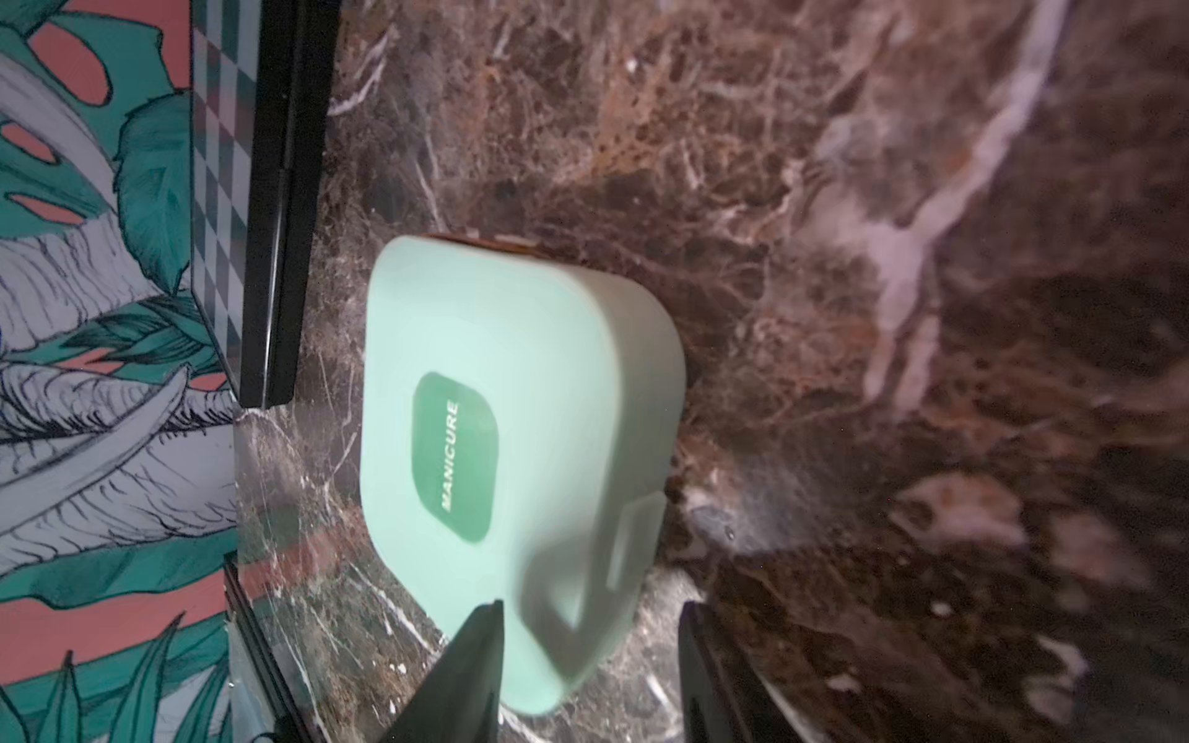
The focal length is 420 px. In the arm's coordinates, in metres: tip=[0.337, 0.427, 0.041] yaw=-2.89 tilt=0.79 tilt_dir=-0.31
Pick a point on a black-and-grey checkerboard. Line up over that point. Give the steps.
Black-and-grey checkerboard: pixel (219, 193)
Where the gripper would land: (591, 619)
Offset right in the image: about -0.271 m
Offset up in the image: about 0.140 m
Image right, in the arm's axes = (cos(yaw), sin(yaw)) = (cos(-2.89), sin(-2.89)) = (-0.969, -0.249)
Image up, in the arm's axes = (-sin(yaw), cos(yaw)) = (0.249, -0.969)
Move = offset right * image right + offset up * image up = -0.271 * (-0.969, -0.249) + 0.140 * (0.249, -0.969) = (0.297, -0.068) m
New position = tip + move = (0.337, 0.427) + (0.297, -0.068) = (0.634, 0.359) m
Distance to move = sqrt(0.297^2 + (-0.068)^2) = 0.305 m
Already lined up (within 0.02 m)? 0.305 >= 0.02, so no
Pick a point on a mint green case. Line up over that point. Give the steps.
Mint green case: pixel (514, 451)
Where the gripper would land: (591, 619)
Offset right in the image: about -0.015 m
Offset up in the image: about 0.036 m
Image right, in the arm's axes = (cos(yaw), sin(yaw)) = (cos(-2.89), sin(-2.89)) = (-0.969, -0.249)
Image up, in the arm's axes = (-sin(yaw), cos(yaw)) = (0.249, -0.969)
Move = offset right * image right + offset up * image up = -0.015 * (-0.969, -0.249) + 0.036 * (0.249, -0.969) = (0.023, -0.031) m
New position = tip + move = (0.337, 0.427) + (0.023, -0.031) = (0.360, 0.396) m
Distance to move = sqrt(0.023^2 + (-0.031)^2) = 0.039 m
Already lined up (within 0.02 m)? 0.039 >= 0.02, so no
